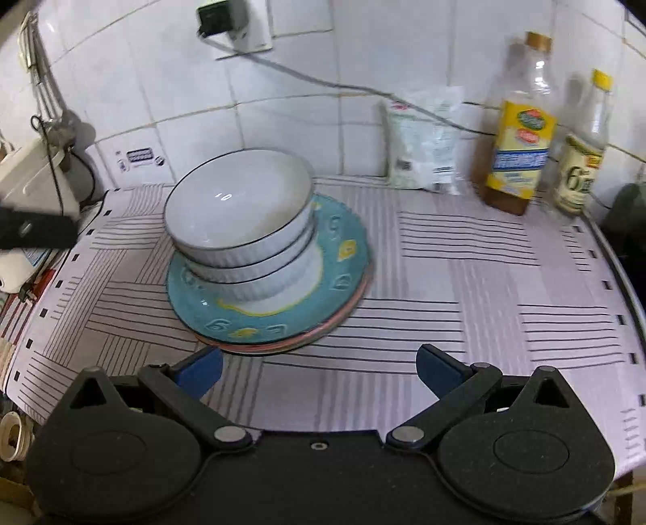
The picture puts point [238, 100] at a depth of 14.4in.
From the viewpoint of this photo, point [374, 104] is 14.1in away.
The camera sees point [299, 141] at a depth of 16.4in.
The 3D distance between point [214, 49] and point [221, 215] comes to 10.6in.
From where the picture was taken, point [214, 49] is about 11.7in away.
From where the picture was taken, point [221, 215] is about 9.4in away.
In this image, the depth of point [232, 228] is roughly 9.4in.
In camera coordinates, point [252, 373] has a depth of 10.2in.
